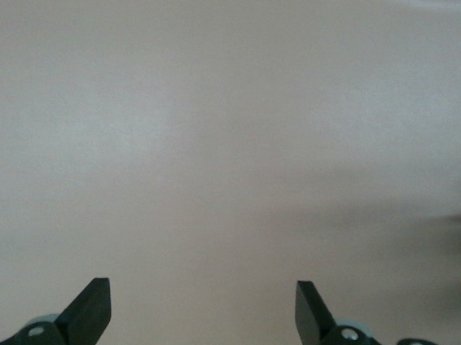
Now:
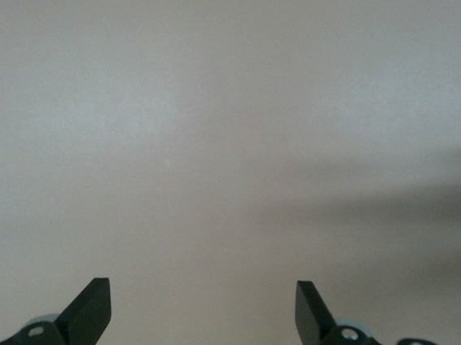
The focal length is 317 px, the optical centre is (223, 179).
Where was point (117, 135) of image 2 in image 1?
[109, 154]
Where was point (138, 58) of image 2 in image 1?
[128, 78]
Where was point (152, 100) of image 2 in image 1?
[143, 118]
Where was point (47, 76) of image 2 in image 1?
[39, 98]
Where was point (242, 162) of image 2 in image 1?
[233, 177]
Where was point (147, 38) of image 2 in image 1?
[136, 59]
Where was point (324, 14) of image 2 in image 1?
[308, 30]
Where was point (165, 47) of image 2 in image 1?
[154, 67]
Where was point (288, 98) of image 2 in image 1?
[277, 113]
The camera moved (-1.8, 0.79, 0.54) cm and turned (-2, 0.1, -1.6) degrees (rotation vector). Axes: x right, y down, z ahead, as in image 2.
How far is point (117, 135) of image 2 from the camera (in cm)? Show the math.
In image 1: (109, 154)
Lens distortion: small
Corrected for the turn = (109, 154) rotated by (2, -0.1, 1.6) degrees = (109, 140)
Shift in x = 109 - 117 = -8 px, too small to triangulate
Depth ~ 61.1 cm
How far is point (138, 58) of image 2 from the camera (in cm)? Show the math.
In image 1: (128, 78)
Lens distortion: small
Corrected for the turn = (128, 78) rotated by (2, -0.1, 1.6) degrees = (129, 63)
Shift in x = 129 - 138 = -9 px, too small to triangulate
Depth ~ 59.2 cm
